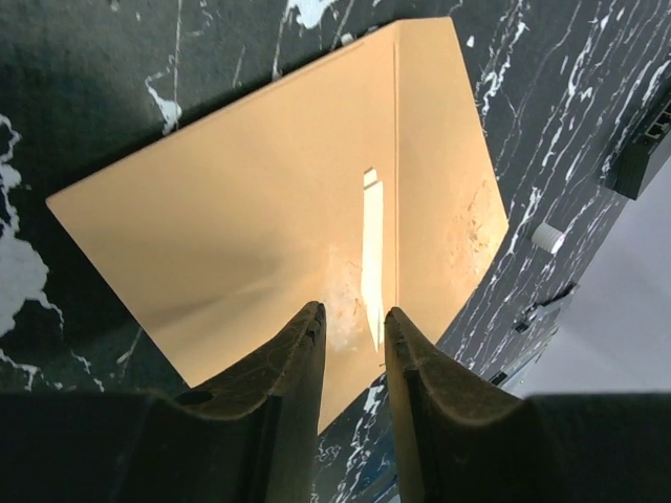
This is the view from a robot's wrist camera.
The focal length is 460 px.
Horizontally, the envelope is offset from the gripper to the left.
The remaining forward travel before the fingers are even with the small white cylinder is 17.2 cm.
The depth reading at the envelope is 15.7 cm.
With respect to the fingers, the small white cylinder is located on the right.
